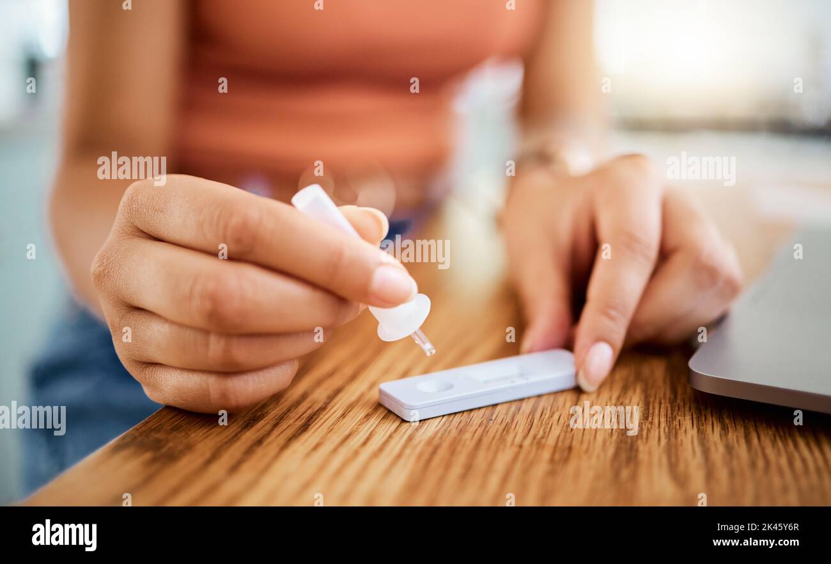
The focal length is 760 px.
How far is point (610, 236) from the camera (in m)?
0.28
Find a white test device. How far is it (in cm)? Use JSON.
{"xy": [479, 385], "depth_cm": 23.8}
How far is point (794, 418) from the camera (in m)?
0.23
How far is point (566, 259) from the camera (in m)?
0.32
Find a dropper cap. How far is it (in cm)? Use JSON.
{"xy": [385, 317], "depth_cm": 22.4}
